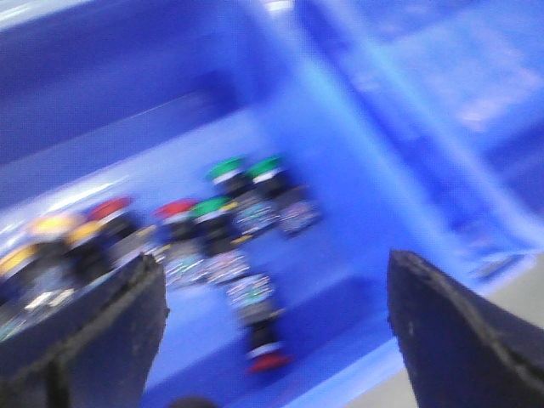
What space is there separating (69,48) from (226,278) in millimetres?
220

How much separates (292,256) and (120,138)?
20.8cm

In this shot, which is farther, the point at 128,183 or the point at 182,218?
the point at 128,183

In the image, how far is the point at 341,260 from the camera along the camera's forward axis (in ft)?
1.299

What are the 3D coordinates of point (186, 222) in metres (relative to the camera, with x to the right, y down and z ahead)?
(-0.077, 0.032, 0.373)

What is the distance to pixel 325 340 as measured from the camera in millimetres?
365

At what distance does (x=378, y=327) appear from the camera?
36.1 centimetres

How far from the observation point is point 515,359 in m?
0.063

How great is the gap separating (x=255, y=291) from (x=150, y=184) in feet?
0.482

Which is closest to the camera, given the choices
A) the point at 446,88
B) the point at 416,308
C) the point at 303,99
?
the point at 416,308

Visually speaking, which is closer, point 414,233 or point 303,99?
point 414,233

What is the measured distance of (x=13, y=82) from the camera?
12.77 inches

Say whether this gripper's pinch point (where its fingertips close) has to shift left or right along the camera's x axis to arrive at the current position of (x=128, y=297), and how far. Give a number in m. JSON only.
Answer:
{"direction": "left", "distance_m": 0.031}

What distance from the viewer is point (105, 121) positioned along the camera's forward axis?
0.420 metres

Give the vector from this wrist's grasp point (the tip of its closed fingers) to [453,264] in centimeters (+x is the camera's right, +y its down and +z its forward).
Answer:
(11.5, 1.6, 15.0)

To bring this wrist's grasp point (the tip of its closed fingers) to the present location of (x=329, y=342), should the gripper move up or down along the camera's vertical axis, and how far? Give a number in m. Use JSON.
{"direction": "down", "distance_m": 0.102}

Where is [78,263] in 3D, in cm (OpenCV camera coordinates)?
(-16.1, 6.3, 34.9)

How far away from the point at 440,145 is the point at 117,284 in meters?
0.264

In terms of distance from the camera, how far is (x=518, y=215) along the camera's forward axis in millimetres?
288

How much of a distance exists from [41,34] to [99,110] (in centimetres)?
10.8

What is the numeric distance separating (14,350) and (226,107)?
1.300 feet

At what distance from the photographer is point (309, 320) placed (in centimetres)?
37.3

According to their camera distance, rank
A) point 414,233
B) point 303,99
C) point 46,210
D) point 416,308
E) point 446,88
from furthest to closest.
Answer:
point 446,88
point 46,210
point 303,99
point 414,233
point 416,308

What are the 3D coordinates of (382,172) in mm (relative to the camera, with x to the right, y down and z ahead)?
(77, -10, 293)

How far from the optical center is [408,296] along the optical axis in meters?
0.101

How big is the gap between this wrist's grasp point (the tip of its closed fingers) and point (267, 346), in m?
0.241
